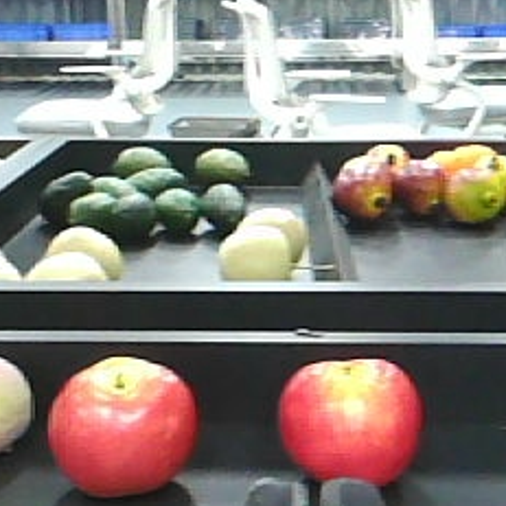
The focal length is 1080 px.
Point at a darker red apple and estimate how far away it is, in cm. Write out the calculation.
Pixel: (347, 412)
Edge pixels: (279, 422), (421, 422)
Span in the image = 421 - 279 = 142 px
Actual span ≈ 9.7 cm
Depth = focal length · actual span / span in the image = 1080 · 9.7 / 142 = 73.8 cm
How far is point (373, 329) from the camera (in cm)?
94.2
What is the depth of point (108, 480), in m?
0.714
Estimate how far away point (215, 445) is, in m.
0.820
